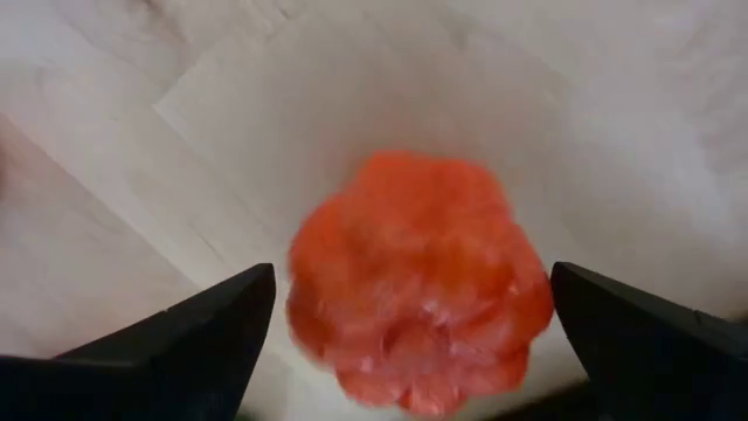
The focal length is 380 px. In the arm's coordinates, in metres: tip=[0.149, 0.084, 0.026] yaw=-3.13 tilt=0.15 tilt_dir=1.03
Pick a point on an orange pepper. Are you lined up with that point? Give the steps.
Orange pepper: at (417, 281)
Spot straight below the gripper: (411, 277)
Error right in the image ≈ 0.001 m
Error up in the image ≈ 0.011 m
Image right, in the arm's axes = (cos(yaw), sin(yaw)) = (cos(-3.13), sin(-3.13)) = (-1.000, -0.012)
Image up, in the arm's axes = (-sin(yaw), cos(yaw)) = (0.012, -1.000)
Move = error right · image right + error up · image up = 0.001 · (-1.000, -0.012) + 0.011 · (0.012, -1.000) = (-0.001, -0.011) m
Goal = tip + move = (0.149, 0.084) + (-0.001, -0.011) = (0.148, 0.073) m
Distance to move = √((-0.001)² + (-0.011)²) = 0.011 m
Lined up (within 0.02 m)? 0.011 < 0.02, so yes
